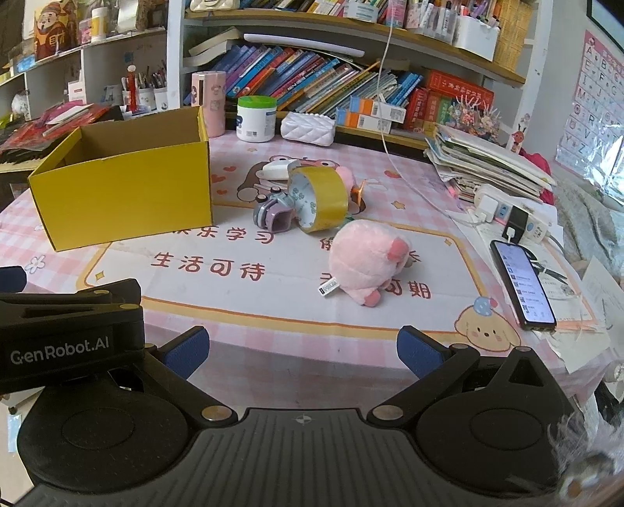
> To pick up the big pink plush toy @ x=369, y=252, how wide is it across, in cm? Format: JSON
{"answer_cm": 7.1}
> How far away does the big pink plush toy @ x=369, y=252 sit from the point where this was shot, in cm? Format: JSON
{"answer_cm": 26.9}
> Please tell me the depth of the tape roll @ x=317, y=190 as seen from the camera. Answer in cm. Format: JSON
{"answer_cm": 33.8}
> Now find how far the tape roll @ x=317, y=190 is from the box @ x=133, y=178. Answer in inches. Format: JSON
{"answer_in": 8.5}
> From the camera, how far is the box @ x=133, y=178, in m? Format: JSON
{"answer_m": 0.281}
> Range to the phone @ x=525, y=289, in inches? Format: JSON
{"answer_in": 12.6}
